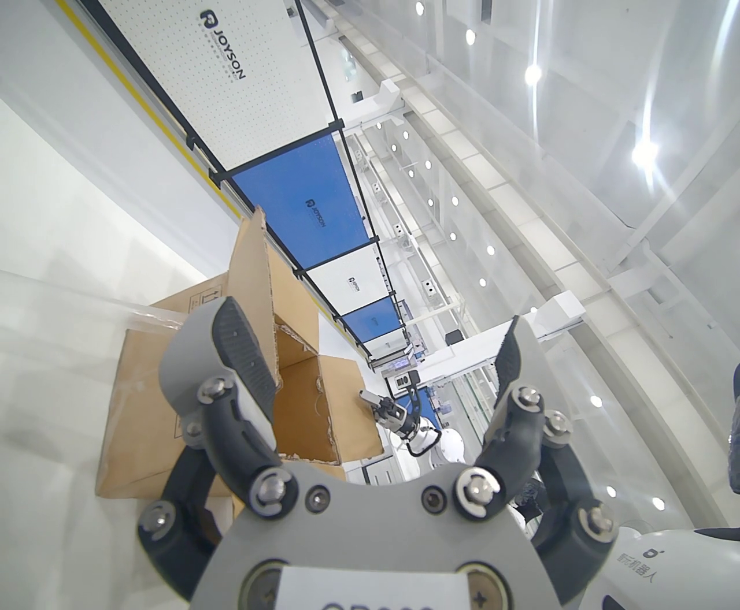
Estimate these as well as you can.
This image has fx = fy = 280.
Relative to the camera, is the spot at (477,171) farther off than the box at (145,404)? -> Yes
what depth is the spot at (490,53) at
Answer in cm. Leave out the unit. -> 463
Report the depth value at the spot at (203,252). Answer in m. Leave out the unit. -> 1.76
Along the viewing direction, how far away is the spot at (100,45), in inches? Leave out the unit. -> 54
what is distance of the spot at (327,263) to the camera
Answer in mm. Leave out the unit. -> 3547
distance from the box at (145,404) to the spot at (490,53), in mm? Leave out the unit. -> 6721
